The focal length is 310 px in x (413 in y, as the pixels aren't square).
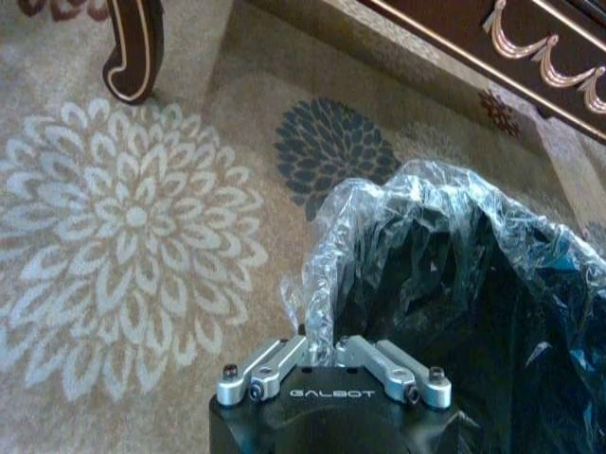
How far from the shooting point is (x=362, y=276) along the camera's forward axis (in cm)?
20.5

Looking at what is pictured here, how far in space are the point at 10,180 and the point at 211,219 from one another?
299 millimetres

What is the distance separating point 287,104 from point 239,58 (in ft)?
0.496

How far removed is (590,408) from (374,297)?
0.487 ft

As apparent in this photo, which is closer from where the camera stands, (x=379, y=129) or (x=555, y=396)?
(x=555, y=396)

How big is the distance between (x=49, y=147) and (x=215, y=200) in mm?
275

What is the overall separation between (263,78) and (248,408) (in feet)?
2.450

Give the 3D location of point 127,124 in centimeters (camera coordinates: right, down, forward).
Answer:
(-34.4, -14.8, 58.0)

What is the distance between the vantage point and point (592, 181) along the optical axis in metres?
1.305

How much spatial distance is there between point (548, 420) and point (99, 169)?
63.9 centimetres

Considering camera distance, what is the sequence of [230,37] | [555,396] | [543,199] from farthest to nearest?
[543,199] → [230,37] → [555,396]

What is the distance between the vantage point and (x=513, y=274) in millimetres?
226

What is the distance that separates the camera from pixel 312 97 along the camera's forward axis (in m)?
0.822

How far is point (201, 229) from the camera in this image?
21.68 inches

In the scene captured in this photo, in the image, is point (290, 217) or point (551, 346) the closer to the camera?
point (551, 346)

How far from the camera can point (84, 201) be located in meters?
0.494

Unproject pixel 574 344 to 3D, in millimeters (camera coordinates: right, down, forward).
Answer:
(178, 59, 204)

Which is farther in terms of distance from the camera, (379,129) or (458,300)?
(379,129)

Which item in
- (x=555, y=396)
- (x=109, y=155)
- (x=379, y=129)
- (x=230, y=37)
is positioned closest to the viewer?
(x=555, y=396)

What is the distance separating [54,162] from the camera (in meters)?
0.501

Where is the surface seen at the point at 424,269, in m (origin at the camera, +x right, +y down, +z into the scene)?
(0.087, 0.023, 0.227)

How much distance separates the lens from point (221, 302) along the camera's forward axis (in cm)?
51.1

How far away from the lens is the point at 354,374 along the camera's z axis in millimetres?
138
